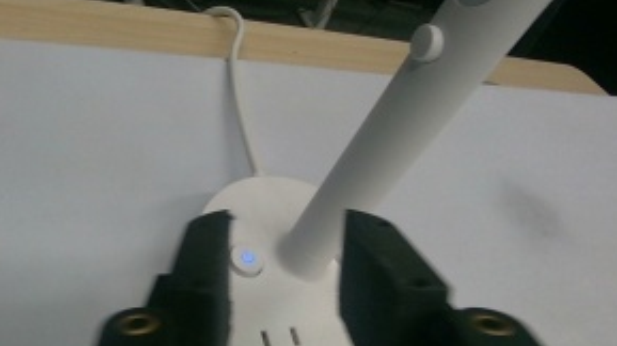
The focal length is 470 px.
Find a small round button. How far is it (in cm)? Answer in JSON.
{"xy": [248, 255], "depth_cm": 20.1}
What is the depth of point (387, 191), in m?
0.166
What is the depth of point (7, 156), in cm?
23.4
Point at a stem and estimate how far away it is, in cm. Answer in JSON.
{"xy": [391, 124], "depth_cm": 14.5}
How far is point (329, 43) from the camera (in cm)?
45.9
